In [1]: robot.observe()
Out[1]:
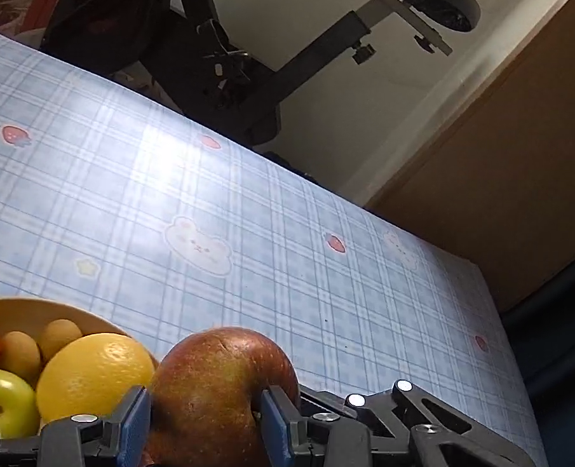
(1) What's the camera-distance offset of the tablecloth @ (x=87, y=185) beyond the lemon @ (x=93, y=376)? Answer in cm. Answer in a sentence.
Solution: How much farther the tablecloth @ (x=87, y=185) is than the lemon @ (x=93, y=376) from the camera: 17.2 cm.
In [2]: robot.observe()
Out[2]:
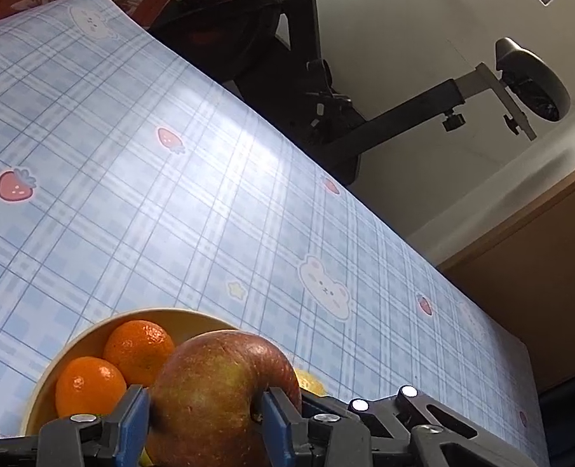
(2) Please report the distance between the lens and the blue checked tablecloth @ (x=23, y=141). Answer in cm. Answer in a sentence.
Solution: The photo places the blue checked tablecloth @ (x=23, y=141) at a depth of 28.4 cm.
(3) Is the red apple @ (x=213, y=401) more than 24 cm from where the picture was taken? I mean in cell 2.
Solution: No.
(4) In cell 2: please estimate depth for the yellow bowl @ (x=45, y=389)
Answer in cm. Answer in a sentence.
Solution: The z-distance from the camera to the yellow bowl @ (x=45, y=389) is 18.4 cm.
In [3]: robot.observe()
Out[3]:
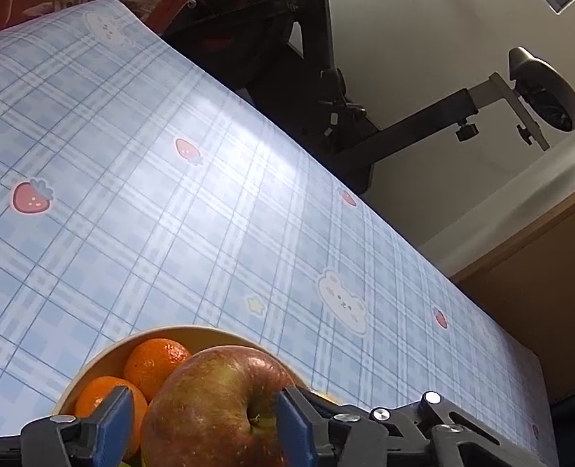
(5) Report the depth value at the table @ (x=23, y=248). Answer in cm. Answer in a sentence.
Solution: In camera coordinates, the table @ (x=23, y=248) has a depth of 23.7 cm.
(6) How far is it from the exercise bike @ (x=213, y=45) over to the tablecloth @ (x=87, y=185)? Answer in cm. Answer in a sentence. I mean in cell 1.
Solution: Measured in 3D, the distance from the exercise bike @ (x=213, y=45) to the tablecloth @ (x=87, y=185) is 60.3 cm.
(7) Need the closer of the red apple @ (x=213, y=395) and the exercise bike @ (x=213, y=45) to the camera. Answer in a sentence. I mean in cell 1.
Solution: Between the red apple @ (x=213, y=395) and the exercise bike @ (x=213, y=45), the one closer to the camera is the red apple.
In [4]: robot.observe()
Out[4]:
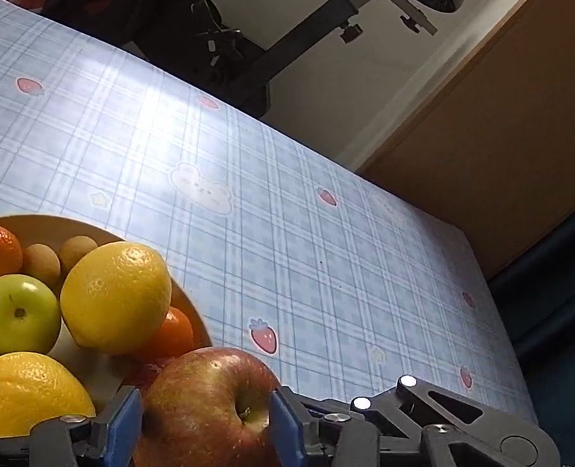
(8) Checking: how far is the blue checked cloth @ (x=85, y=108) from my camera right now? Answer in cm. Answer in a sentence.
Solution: Seen from the camera, the blue checked cloth @ (x=85, y=108) lies at a depth of 40.2 cm.
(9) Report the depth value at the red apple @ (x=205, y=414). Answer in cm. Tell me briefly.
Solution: The depth of the red apple @ (x=205, y=414) is 14.3 cm.
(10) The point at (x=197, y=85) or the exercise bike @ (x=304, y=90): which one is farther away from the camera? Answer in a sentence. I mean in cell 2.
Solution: Between the point at (x=197, y=85) and the exercise bike @ (x=304, y=90), the one lying at greater depth is the exercise bike @ (x=304, y=90).
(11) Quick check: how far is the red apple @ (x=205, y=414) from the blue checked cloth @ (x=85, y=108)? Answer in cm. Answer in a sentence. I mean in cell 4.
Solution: The Euclidean distance from the red apple @ (x=205, y=414) to the blue checked cloth @ (x=85, y=108) measures 35.1 cm.
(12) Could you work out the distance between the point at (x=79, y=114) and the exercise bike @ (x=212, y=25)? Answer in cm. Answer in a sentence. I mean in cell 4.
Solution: A string stretched from the point at (x=79, y=114) to the exercise bike @ (x=212, y=25) would measure 58.9 cm.
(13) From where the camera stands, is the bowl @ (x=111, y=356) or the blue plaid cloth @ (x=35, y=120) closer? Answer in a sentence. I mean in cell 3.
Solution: Comparing the bowl @ (x=111, y=356) and the blue plaid cloth @ (x=35, y=120), the smaller distance from the camera belongs to the bowl.
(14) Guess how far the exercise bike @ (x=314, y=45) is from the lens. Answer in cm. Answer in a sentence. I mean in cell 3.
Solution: The distance between the lens and the exercise bike @ (x=314, y=45) is 108.1 cm.
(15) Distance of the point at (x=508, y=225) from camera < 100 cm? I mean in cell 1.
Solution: Yes.
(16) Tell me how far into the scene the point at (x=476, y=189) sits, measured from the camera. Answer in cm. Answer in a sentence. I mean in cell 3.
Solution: Measured from the camera, the point at (x=476, y=189) is 130.4 cm away.
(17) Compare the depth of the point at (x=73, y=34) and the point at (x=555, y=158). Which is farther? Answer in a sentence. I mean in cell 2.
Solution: Of the point at (x=73, y=34) and the point at (x=555, y=158), the one farther from the camera is the point at (x=555, y=158).
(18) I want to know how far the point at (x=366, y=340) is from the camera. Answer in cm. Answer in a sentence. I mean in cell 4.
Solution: The distance between the lens and the point at (x=366, y=340) is 43.9 cm.
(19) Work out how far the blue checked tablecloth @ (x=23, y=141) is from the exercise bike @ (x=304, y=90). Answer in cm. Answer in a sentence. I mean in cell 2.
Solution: The real-world distance between the blue checked tablecloth @ (x=23, y=141) and the exercise bike @ (x=304, y=90) is approximately 73.7 cm.
